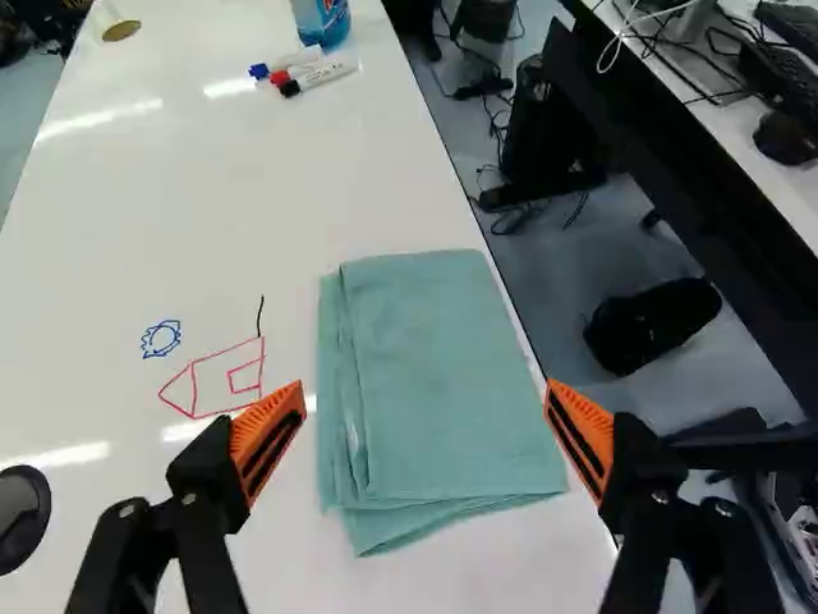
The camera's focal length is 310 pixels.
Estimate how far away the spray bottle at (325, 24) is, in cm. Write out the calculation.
Real span ≈ 8.7 cm
Opposite edges: (297, 24), (350, 24)
Apparent span = 350 - 297 = 53 px
Distance = focal length * real span / apparent span = 310 * 8.7 / 53 = 50.9 cm
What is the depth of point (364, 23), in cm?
53.5
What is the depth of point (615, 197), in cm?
137.8
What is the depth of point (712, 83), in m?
0.454
